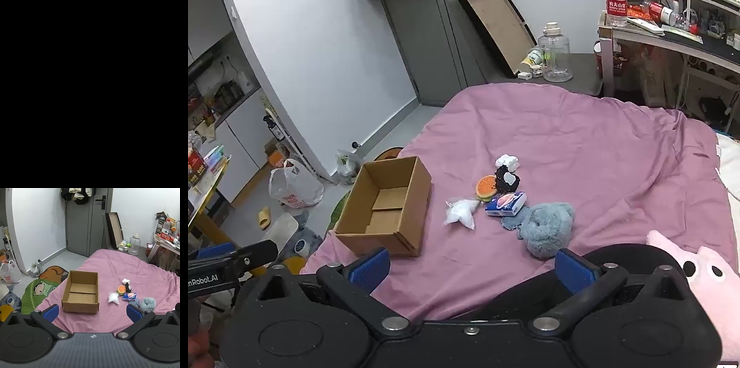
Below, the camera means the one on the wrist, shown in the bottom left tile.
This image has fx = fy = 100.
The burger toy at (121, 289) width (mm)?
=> Approximately 48mm.
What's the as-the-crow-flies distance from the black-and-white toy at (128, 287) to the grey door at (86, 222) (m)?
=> Approximately 1.263m.
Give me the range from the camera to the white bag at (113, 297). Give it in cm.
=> Approximately 50.1cm.
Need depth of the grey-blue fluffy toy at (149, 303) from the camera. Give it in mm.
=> Approximately 422mm.
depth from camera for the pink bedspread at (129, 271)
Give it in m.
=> Approximately 0.713m.
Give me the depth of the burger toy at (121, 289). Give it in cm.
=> Approximately 54.8cm.
